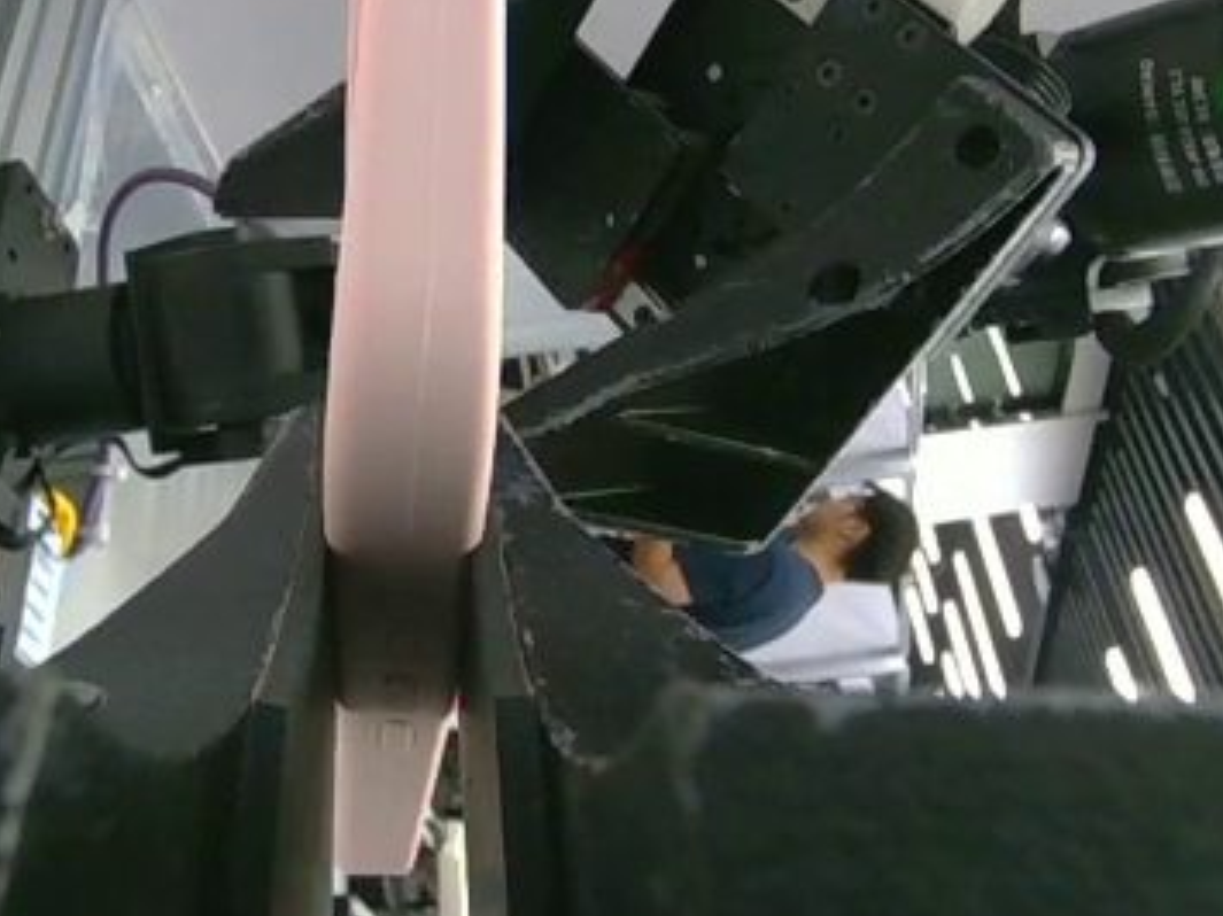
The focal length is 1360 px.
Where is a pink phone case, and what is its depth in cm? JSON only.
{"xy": [408, 411], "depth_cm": 10.0}
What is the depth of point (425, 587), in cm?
10.6
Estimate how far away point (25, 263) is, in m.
0.590
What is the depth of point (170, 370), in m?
0.503
